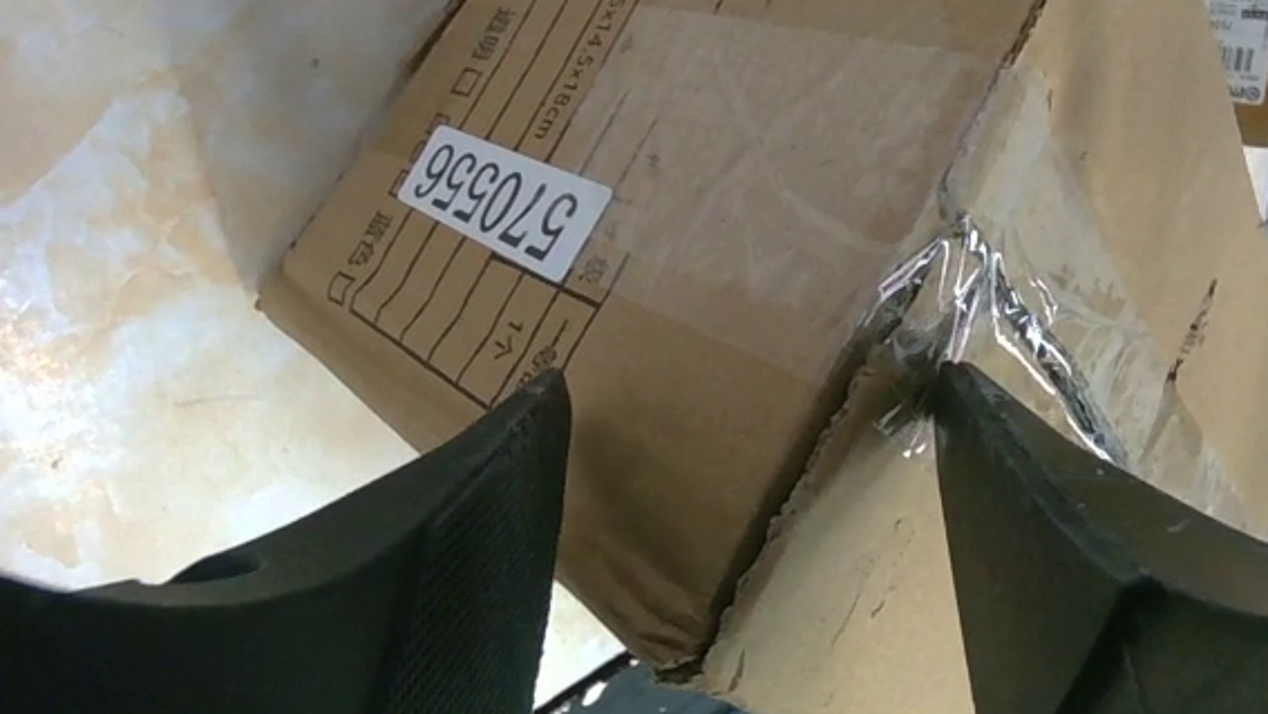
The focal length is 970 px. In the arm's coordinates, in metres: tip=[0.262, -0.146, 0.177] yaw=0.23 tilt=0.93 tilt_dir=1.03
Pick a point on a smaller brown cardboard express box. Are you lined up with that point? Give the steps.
Smaller brown cardboard express box: pixel (837, 48)
Going straight down, the gripper lands at: (758, 387)
Offset right in the picture ≈ 0.025 m
Offset up in the picture ≈ 0.050 m
Picture right, in the arm's axes = (cos(yaw), sin(yaw)) = (cos(0.23), sin(0.23)) = (0.974, 0.228)
Picture up, in the arm's axes = (-sin(yaw), cos(yaw)) = (-0.228, 0.974)
Move = offset right × picture right + offset up × picture up = 0.025 × (0.974, 0.228) + 0.050 × (-0.228, 0.974) = (0.013, 0.054) m
Target = tip + move = (0.262, -0.146) + (0.013, 0.054) = (0.275, -0.092) m
Distance to move = √(0.013² + 0.054²) = 0.056 m
Lined up (within 0.02 m)? 0.056 ≥ 0.02, so no
